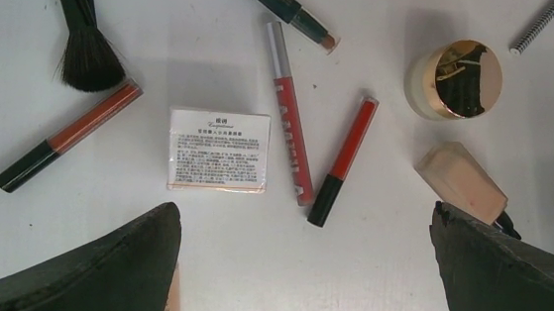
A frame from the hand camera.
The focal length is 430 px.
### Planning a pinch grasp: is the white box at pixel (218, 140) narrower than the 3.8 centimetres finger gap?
no

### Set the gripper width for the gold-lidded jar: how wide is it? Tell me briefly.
Roughly 6.8 centimetres.

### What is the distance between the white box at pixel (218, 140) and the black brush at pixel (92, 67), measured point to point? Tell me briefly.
Approximately 9.6 centimetres.

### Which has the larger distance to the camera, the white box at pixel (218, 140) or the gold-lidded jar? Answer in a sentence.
The gold-lidded jar is further.

